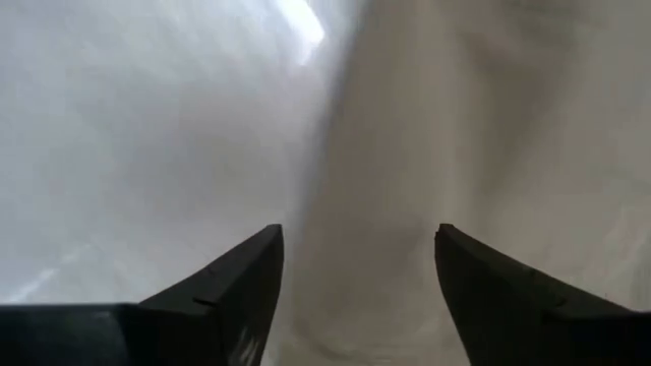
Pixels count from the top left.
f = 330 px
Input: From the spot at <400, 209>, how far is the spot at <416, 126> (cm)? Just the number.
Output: 3.9
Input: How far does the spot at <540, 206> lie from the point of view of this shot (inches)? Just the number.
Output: 6.9
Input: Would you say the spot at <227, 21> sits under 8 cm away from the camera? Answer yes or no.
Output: No.
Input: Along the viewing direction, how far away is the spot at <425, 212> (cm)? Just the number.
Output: 15.8
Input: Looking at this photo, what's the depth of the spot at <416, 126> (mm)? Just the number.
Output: 144
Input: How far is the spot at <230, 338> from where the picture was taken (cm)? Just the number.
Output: 6.3
